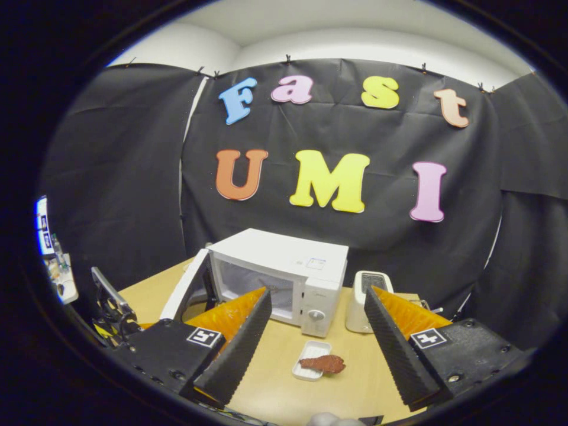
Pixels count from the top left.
What depth would a depth sensor at the camera report for the point at [327, 190] in mm? No need to be exact. Just the number. 872
delta depth the point at [187, 109] vs the point at [403, 149] in mm? No need to be exact. Just the number. 298
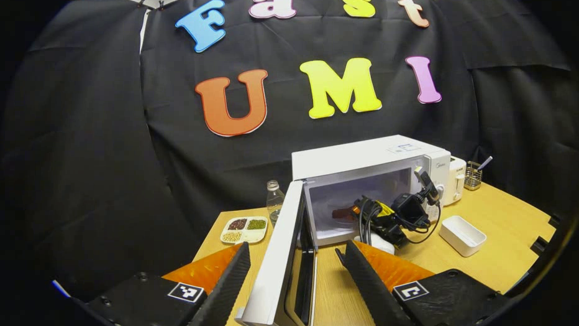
What depth would a depth sensor at the camera report for the point at [220, 80] in mm? No need to be exact. Just the number. 711
delta depth the point at [312, 13] vs the point at [223, 284] in mm? No need to be exact. Just the number. 574
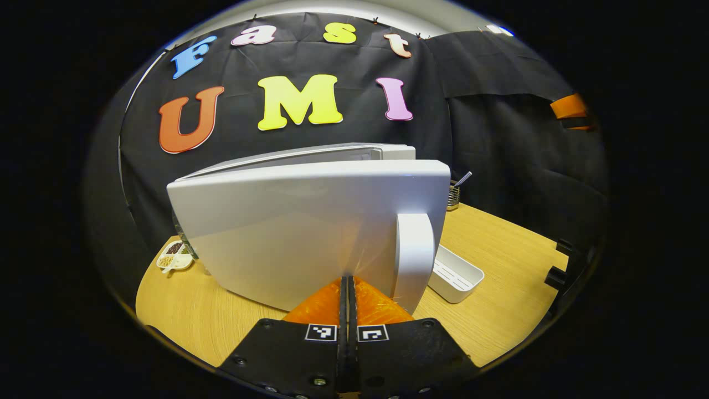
What depth would a depth sensor at the camera report for the point at [411, 106] in mm? No need to be exact. Just the number. 750
delta depth the point at [484, 174] vs the point at [372, 183] in mm? No need to be exact. Just the number. 677
